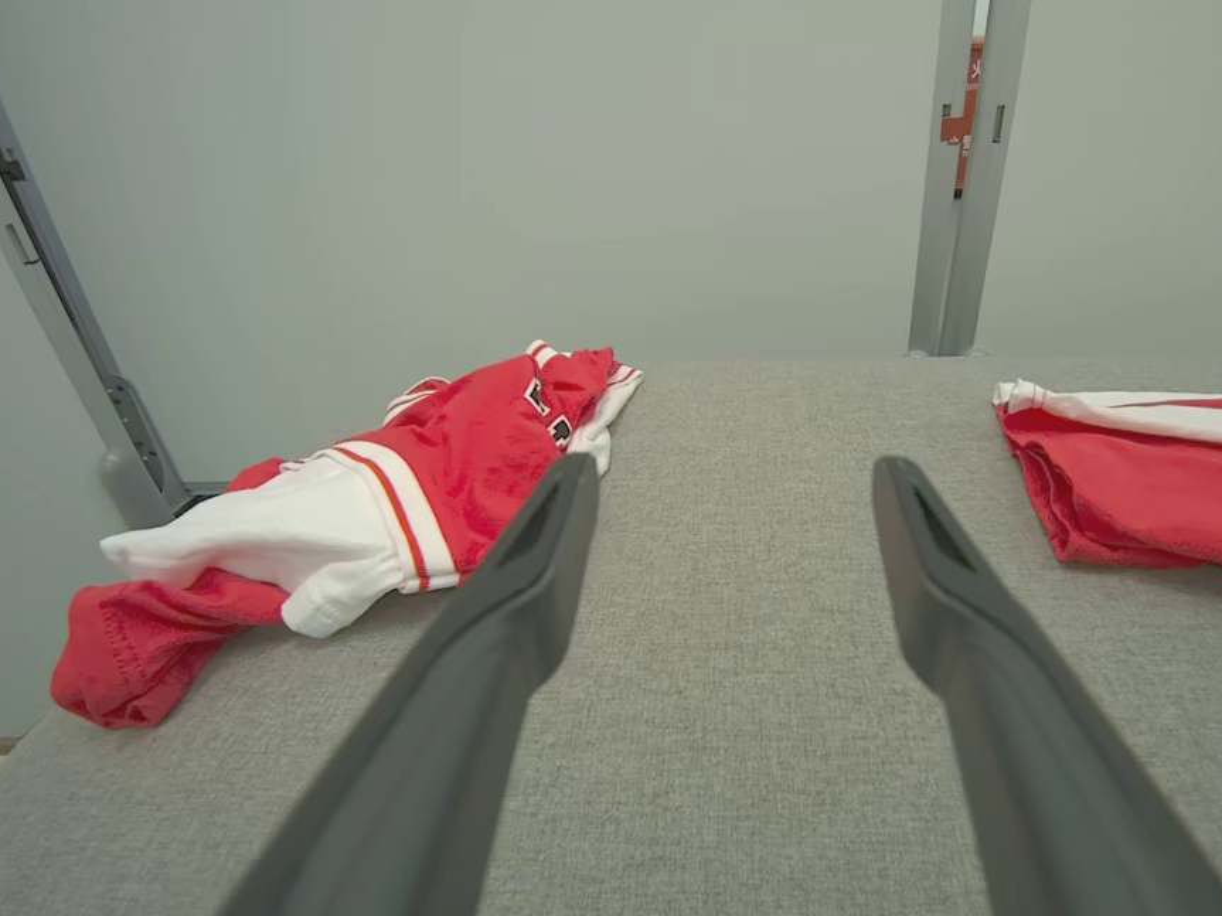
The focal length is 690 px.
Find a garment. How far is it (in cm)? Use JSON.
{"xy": [346, 524], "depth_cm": 27.2}
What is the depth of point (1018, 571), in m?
0.280
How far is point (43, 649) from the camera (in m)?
0.580
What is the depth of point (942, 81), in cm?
65.8
